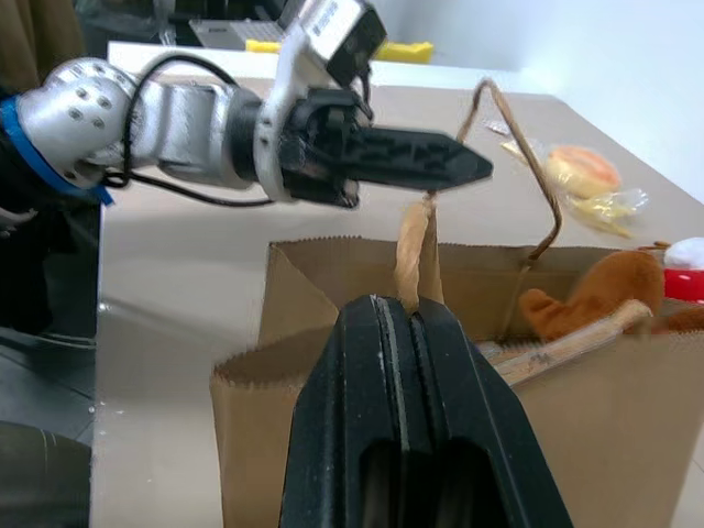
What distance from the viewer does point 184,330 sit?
1.020ft

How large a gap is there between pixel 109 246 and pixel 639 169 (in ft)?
2.344

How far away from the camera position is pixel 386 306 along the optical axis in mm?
81

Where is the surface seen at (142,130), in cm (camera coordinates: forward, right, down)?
(25.2, -12.0, -7.8)

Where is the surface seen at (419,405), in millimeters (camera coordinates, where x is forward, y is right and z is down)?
(62, 10, 20)

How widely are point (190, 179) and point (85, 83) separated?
77mm

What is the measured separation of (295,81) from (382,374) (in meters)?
0.210

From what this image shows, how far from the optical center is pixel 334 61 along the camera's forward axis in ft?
0.761

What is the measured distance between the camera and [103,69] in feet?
0.828

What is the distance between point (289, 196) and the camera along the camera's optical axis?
263 mm

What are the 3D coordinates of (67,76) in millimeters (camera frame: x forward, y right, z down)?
(248, -161, -108)

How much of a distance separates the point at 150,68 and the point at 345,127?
0.128m

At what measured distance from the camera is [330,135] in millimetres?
231

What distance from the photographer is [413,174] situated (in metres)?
0.223

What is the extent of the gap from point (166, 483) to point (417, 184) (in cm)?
21.1

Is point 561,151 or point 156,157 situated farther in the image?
point 561,151

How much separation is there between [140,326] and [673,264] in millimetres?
518

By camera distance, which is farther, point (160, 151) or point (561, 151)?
point (561, 151)

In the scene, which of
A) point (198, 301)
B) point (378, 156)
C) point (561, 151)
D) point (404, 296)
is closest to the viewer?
point (404, 296)

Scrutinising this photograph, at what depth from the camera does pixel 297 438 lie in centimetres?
6.1

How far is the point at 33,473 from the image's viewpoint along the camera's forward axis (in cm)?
37.4

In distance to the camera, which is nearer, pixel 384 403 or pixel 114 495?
pixel 384 403

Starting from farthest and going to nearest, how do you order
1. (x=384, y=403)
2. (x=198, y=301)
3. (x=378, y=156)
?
1. (x=198, y=301)
2. (x=378, y=156)
3. (x=384, y=403)
